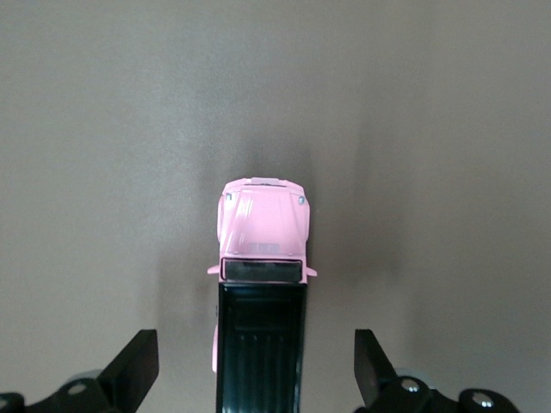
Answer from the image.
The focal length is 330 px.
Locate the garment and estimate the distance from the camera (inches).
No garment in view, so I can't say.
